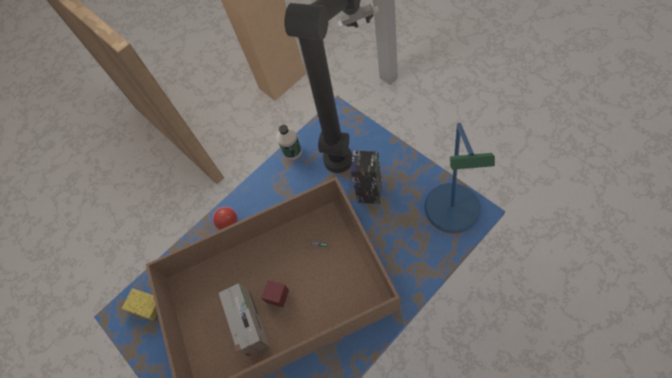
The block located at (x=275, y=293): more than 2 meters from the lens or not? Write 1 for yes and 0 for no.
0

From where the camera stands, is the bottle located at (x=289, y=142) or the box located at (x=244, y=320) closer?
the box

Check whether the distance from the camera to the point at (x=571, y=167) is below 3.5 meters. Write 1 for yes and 0 for no.
1

